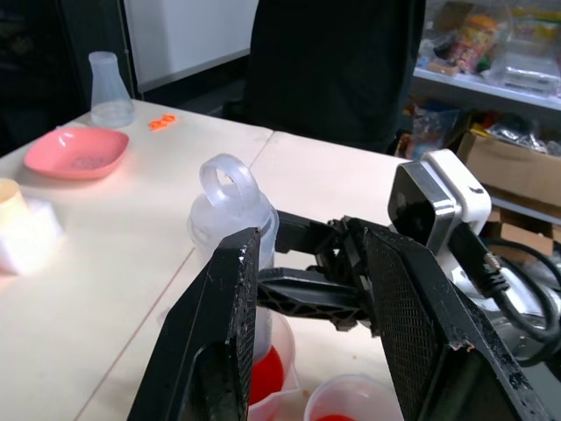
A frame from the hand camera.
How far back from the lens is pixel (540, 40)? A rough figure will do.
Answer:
1.36 meters
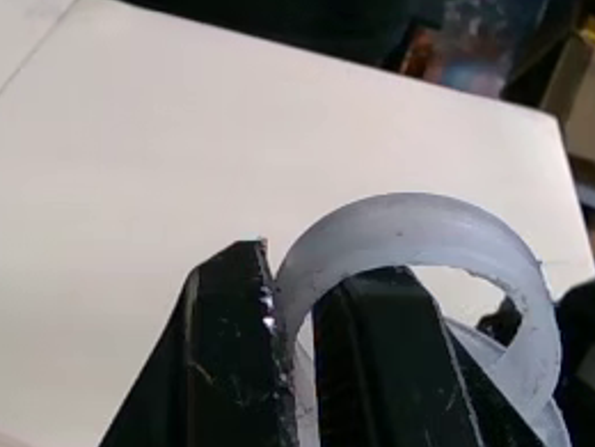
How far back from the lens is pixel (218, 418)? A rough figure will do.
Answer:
0.07 meters
